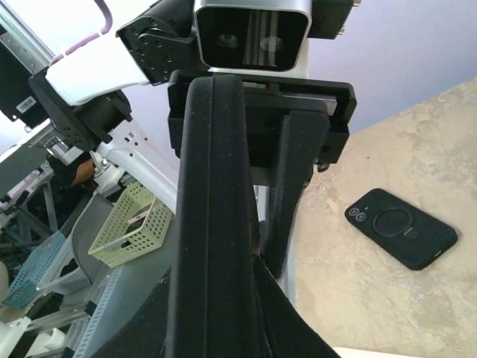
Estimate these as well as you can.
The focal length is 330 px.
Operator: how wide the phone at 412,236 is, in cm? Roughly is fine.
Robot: 8
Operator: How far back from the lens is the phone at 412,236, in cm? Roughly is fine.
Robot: 42
